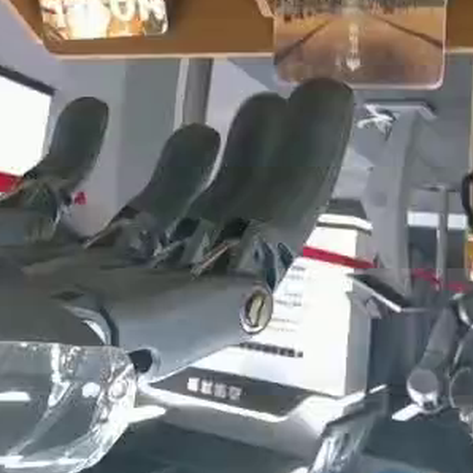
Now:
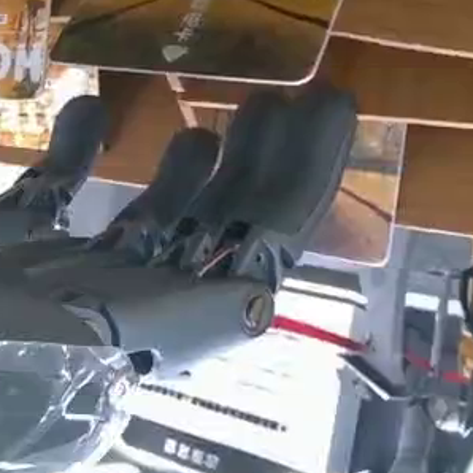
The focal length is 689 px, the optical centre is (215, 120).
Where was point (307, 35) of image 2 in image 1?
out of view
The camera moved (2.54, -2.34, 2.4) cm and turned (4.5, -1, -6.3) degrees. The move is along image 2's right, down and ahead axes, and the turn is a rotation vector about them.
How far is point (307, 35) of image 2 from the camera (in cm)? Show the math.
In image 1: out of view, so can't triangulate
Estimated depth ≈ 11.6 cm
